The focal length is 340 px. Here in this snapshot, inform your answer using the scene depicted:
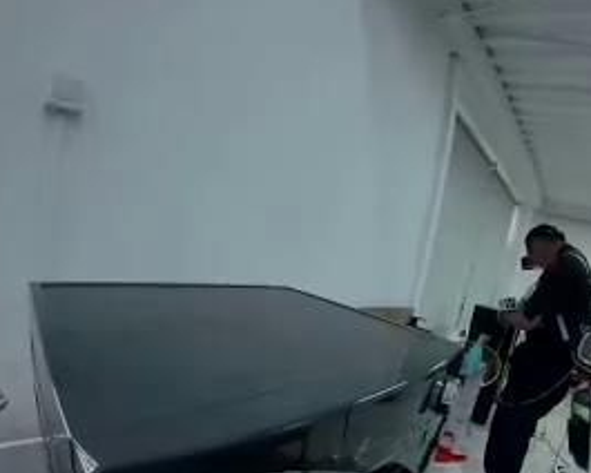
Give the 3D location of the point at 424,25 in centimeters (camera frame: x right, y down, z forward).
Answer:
(71.1, -122.5, 176.8)

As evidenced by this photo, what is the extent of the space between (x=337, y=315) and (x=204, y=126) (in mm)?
663

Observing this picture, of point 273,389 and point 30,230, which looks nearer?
point 273,389

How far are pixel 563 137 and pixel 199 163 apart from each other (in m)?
3.653

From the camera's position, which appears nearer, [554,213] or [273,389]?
[273,389]

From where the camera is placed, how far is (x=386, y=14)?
1.499 meters

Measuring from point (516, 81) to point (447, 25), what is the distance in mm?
987

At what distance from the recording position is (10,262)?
2.050 ft

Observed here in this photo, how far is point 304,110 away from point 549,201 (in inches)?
216.99

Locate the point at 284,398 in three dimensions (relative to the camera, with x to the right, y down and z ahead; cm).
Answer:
(-1.0, 13.2, 25.3)

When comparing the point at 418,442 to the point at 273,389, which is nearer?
the point at 273,389

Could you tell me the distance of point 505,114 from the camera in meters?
2.807

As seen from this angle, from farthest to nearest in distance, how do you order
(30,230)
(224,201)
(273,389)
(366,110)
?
(366,110)
(224,201)
(30,230)
(273,389)

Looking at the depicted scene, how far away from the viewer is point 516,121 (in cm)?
298.8

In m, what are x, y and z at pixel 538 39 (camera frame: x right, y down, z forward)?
(1.542, -1.367, 1.841)

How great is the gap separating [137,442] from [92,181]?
752mm

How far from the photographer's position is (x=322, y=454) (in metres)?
0.238

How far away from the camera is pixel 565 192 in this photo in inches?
168.13

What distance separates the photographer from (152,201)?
0.865 m

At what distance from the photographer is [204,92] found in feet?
3.064

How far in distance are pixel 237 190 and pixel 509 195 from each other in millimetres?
4562

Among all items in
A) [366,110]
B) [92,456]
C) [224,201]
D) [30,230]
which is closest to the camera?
[92,456]

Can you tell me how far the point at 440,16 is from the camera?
1811mm
